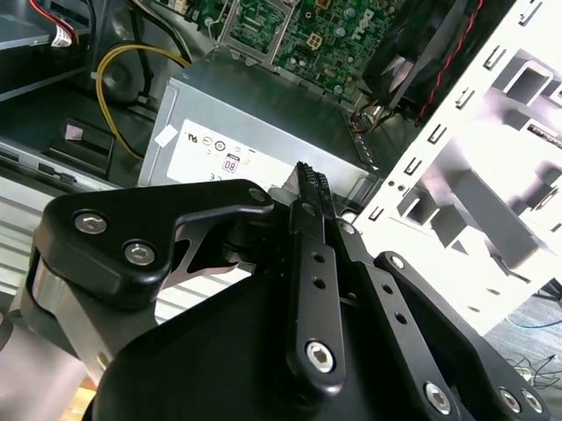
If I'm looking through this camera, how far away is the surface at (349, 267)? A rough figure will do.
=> I'd say 11 cm.
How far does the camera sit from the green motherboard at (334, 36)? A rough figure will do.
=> Maybe 31 cm.
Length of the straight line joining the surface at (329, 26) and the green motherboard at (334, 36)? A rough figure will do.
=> About 1 cm apart.
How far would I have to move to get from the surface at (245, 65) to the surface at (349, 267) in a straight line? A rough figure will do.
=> Roughly 25 cm.
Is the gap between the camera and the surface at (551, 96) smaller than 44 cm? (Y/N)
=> Y
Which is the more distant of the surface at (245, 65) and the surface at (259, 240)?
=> That would be the surface at (245, 65).
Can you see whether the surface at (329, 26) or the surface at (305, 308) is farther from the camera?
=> My answer is the surface at (329, 26).
